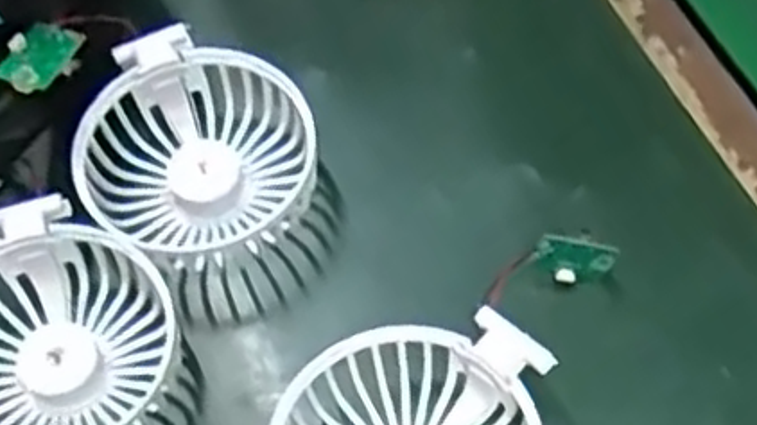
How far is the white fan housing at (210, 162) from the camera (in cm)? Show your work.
Opposite edges: (91, 102), (306, 207)
True span ~ 9.3 cm
Span in pixels = sqrt((306 - 91)**2 + (207 - 102)**2) = 239 px
Focal length ~ 1070 px
Distance = focal length * true span / span in pixels = 1070 * 9.3 / 239 = 41.6 cm
